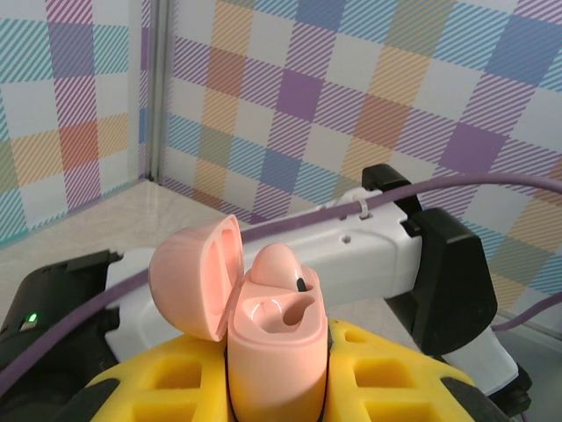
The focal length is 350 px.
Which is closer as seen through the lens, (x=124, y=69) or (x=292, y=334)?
(x=292, y=334)

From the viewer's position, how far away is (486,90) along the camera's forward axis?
0.594m

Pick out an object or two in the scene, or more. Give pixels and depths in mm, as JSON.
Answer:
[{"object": "pale pink charging case", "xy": [277, 352], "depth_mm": 62}]

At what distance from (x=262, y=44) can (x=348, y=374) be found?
0.741 metres

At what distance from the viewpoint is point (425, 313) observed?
21.6 cm

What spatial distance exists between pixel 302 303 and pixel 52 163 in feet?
2.348

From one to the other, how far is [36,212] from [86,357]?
0.606 metres

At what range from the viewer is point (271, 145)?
2.584 ft

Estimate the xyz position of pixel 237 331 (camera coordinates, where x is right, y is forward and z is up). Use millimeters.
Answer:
(-7, 66, -23)

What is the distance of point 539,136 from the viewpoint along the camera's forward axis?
59.2 cm

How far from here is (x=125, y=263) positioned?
19.9cm

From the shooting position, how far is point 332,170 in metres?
0.756

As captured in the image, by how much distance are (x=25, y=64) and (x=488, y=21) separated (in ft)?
2.440

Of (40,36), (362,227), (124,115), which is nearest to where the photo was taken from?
(362,227)

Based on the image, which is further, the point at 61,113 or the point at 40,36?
the point at 61,113

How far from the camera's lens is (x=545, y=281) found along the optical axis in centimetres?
68.2

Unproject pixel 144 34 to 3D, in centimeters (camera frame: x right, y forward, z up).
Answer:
(-28.5, 74.0, 38.4)

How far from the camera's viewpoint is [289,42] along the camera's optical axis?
2.245 ft
